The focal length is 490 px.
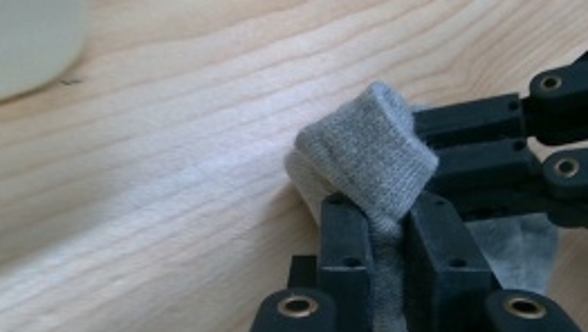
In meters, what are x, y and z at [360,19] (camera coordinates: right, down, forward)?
(0.026, -0.057, 0.192)

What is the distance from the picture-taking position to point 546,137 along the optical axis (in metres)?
0.120

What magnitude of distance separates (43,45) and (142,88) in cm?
2.9

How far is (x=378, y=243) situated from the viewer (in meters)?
0.095

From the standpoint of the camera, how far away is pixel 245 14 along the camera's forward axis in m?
0.174

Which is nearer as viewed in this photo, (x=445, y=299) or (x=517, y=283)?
(x=445, y=299)

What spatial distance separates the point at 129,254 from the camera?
123 mm

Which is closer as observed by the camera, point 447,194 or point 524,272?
point 447,194

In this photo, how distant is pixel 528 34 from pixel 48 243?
21.4 centimetres

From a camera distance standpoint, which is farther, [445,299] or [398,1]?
[398,1]

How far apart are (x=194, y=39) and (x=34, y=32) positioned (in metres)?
0.052

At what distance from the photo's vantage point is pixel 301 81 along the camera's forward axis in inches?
6.59

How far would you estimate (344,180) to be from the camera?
100 mm

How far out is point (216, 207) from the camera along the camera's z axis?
13.6cm

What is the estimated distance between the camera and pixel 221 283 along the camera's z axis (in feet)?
0.412

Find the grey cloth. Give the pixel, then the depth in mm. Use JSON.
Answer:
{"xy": [366, 158], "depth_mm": 99}

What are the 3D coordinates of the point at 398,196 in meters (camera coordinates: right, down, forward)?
(0.021, 0.006, 0.096)

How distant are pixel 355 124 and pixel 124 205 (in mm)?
65
